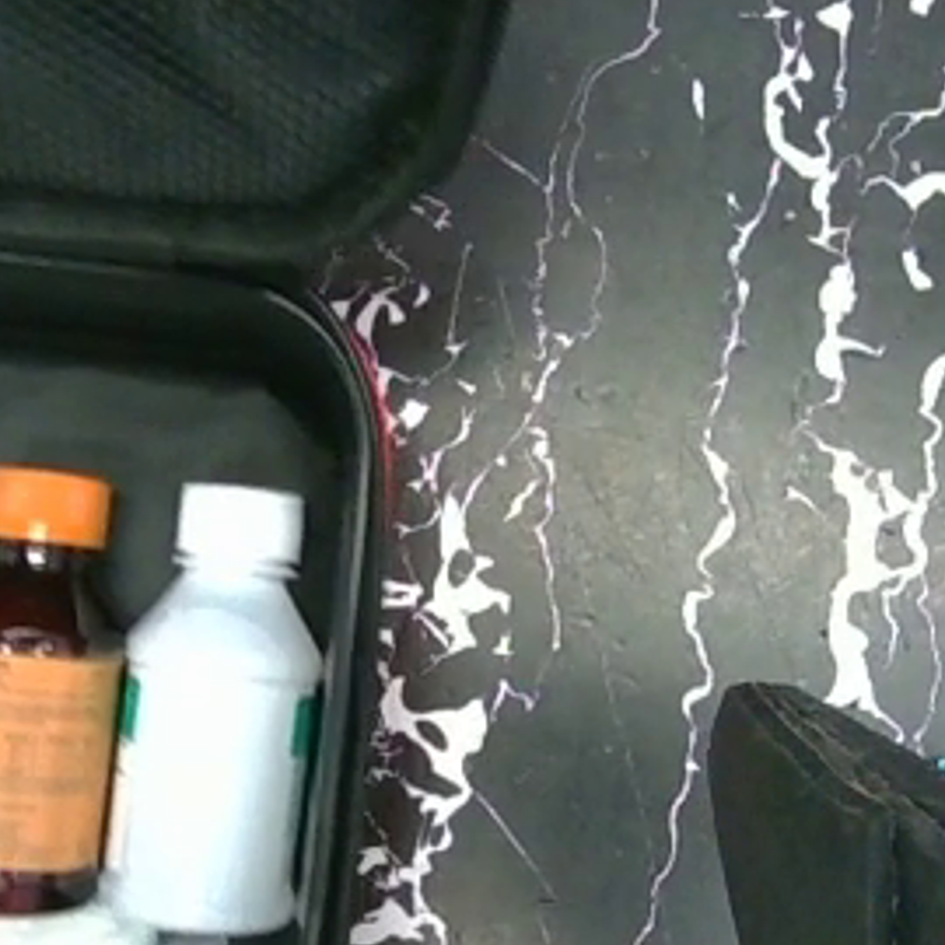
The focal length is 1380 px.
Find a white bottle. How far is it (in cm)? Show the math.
Pixel: (225, 663)
Endpoints: (194, 933), (243, 488)
Size in the image = sqrt((243 - 194)^2 + (933 - 488)^2) = 448 px
True size ≈ 10.3 cm
Depth = focal length * true size / size in the image = 1380 * 10.3 / 448 = 31.7 cm
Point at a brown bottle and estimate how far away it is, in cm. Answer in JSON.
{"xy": [22, 687], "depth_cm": 30.5}
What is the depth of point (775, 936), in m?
0.127
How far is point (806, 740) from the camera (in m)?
0.122
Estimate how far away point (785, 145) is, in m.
0.345
